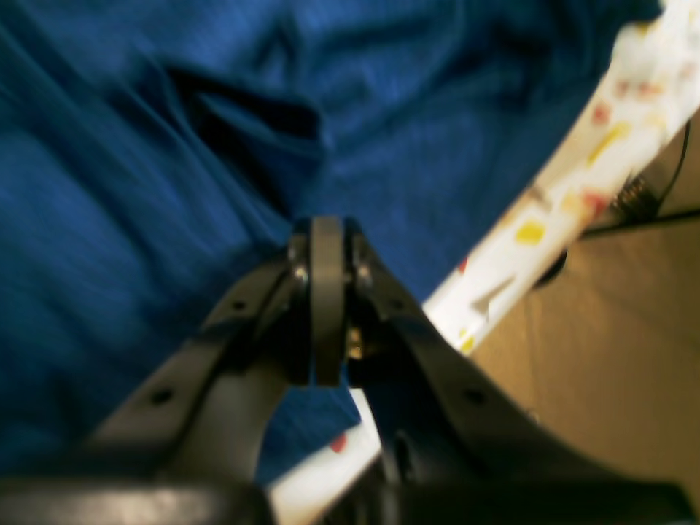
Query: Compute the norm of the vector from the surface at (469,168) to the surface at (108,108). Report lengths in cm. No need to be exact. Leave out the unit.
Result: 14
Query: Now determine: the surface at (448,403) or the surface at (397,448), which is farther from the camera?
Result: surface at (397,448)
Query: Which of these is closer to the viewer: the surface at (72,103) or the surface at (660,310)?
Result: surface at (72,103)
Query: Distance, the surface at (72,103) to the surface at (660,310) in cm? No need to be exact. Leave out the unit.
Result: 142
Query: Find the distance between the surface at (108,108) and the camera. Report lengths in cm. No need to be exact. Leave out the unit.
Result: 13
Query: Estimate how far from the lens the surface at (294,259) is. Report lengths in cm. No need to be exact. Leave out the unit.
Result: 10
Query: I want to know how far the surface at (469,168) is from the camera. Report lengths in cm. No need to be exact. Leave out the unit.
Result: 16
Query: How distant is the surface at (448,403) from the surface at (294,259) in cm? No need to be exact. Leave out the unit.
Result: 5
